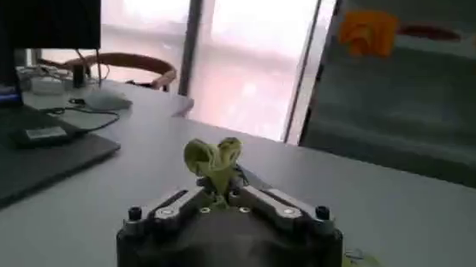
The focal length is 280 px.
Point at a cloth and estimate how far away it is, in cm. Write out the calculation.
Pixel: (368, 26)
Endpoints: (368, 54), (369, 11)
Apparent size = sqrt((369 - 368)^2 + (54 - 11)^2) = 43 px
Physical size: about 14.8 cm
Distance from the camera = focal length * physical size / apparent size = 280 * 14.8 / 43 = 96.4 cm
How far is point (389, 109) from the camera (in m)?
1.362
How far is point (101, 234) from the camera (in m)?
0.281
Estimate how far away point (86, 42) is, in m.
0.874
